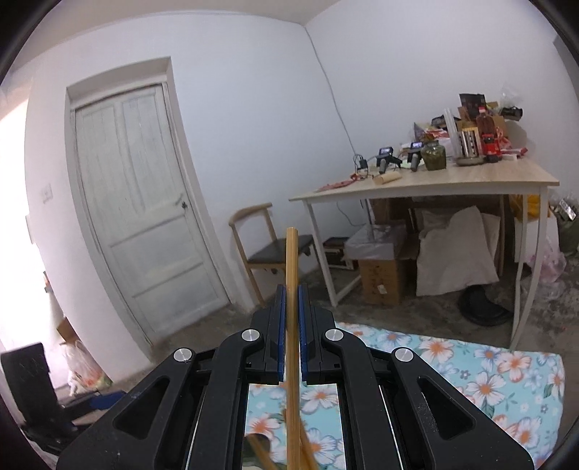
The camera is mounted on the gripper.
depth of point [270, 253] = 1377 millimetres
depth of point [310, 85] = 1878 millimetres
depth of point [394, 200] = 1607 millimetres
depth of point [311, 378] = 66 millimetres
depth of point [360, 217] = 2178 millimetres
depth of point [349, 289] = 1429 millimetres
